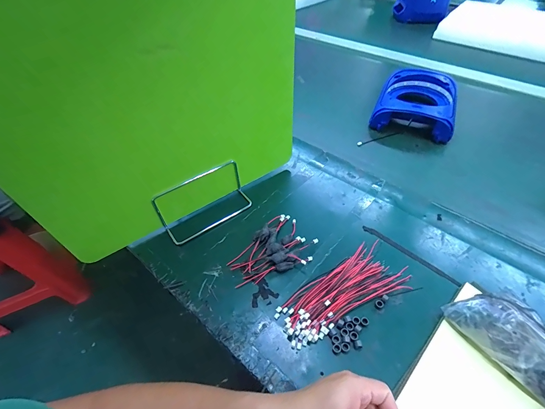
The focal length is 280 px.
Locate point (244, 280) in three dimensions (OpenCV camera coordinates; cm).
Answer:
(-4.1, 11.0, 40.6)

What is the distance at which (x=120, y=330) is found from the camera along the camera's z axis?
1043mm

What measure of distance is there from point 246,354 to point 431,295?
262 millimetres

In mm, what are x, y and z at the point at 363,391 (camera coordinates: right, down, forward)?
(86, 177, 266)

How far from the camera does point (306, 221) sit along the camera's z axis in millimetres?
472

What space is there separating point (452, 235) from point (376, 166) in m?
0.183

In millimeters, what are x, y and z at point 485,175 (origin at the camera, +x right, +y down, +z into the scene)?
(417, -56, 549)

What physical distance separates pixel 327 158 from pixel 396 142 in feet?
0.546

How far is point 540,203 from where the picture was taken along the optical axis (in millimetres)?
505

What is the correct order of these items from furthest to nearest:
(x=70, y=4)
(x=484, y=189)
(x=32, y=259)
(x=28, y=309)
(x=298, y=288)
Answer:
1. (x=28, y=309)
2. (x=32, y=259)
3. (x=484, y=189)
4. (x=298, y=288)
5. (x=70, y=4)

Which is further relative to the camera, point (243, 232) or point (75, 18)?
point (243, 232)

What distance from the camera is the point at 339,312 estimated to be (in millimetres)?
369

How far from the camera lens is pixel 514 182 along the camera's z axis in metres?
0.541

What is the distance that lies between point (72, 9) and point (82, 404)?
34.7 cm

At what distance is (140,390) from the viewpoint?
30.0 cm

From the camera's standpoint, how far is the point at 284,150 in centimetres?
53.7

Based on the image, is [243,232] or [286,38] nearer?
[286,38]

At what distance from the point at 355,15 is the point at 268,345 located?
1.242 metres

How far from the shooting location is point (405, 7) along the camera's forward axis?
96.9 cm

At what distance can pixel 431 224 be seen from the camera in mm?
462

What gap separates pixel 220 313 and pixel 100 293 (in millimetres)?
922

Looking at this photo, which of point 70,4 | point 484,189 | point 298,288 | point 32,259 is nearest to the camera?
point 70,4
